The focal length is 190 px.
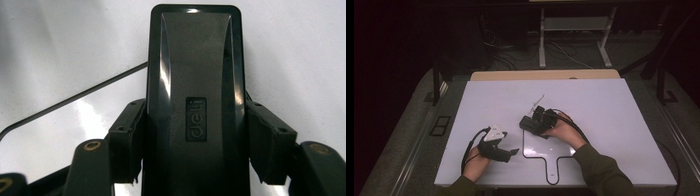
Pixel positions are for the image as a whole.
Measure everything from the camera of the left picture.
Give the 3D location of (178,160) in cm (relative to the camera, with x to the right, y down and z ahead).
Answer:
(0.2, 2.4, 7.1)

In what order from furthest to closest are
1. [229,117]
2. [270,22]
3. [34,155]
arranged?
[270,22] > [34,155] > [229,117]

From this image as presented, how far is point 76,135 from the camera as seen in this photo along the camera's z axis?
0.388 ft

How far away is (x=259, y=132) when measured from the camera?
0.221 feet

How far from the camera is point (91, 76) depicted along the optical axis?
12.9 cm

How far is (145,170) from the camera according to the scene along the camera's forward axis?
0.237 ft

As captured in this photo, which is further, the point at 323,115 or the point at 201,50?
the point at 323,115

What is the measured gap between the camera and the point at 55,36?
0.137 metres

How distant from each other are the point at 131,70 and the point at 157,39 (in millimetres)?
51

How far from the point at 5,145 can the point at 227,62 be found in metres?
0.144

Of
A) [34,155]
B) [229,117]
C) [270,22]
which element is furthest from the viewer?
[270,22]

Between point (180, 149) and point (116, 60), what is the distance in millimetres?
87

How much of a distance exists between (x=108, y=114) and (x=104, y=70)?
0.032 m

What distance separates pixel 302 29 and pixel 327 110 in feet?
0.199

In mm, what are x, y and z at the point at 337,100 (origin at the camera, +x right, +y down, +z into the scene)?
(112, 2, 123)

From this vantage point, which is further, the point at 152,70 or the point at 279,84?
the point at 279,84

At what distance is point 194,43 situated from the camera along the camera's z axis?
0.082m

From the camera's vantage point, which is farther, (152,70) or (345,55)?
(345,55)

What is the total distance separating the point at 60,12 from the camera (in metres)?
0.141

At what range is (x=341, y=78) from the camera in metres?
0.127

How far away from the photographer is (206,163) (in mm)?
70

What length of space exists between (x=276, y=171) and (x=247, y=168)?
11 millimetres

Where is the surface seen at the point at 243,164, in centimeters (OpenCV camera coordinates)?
(2.7, 2.6, 7.1)
